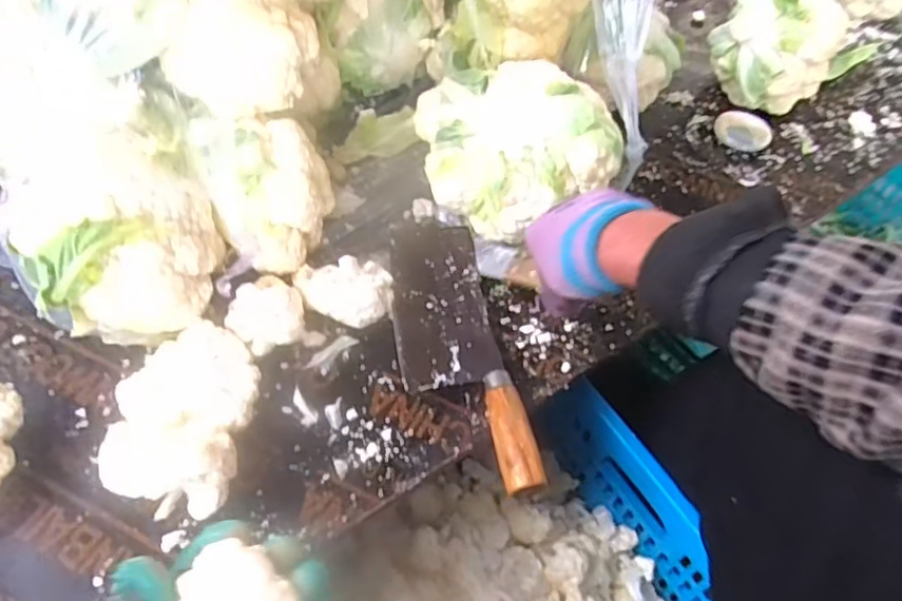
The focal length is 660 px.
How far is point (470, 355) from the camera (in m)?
0.552
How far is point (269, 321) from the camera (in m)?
0.528
